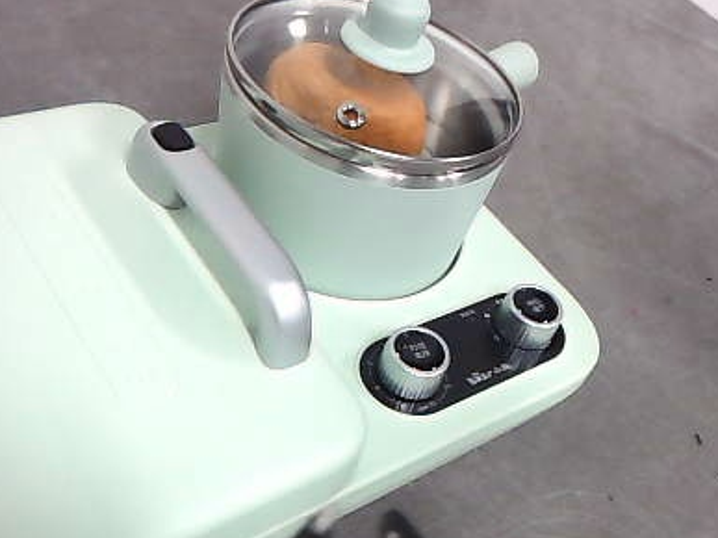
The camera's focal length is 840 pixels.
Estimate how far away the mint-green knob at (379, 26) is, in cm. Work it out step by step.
Actual size ≈ 4.1 cm
Opposite edges: (344, 26), (423, 26)
Apparent size = 423 - 344 = 79 px
Depth = focal length × actual size / apparent size = 840 × 4.1 / 79 = 43.6 cm
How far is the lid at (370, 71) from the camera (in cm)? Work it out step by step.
Actual size ≈ 14.2 cm
Opposite edges: (229, 43), (518, 101)
Apparent size = √((518 - 229)² + (101 - 43)²) = 295 px
Depth = focal length × actual size / apparent size = 840 × 14.2 / 295 = 40.4 cm
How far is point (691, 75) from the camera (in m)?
0.846
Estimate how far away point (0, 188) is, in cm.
40.6
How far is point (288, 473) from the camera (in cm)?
34.5
